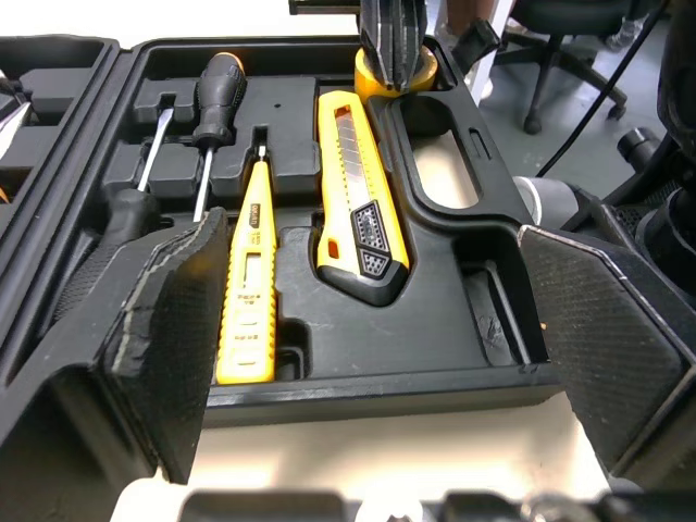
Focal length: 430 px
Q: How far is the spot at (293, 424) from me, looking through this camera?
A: 14.9 cm
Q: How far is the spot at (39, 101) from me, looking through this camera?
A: 22.5 cm
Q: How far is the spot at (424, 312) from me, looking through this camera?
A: 15.2 cm
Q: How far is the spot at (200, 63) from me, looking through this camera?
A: 26.0 cm
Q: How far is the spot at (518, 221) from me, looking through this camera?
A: 17.1 cm
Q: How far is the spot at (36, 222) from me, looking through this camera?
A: 17.1 cm
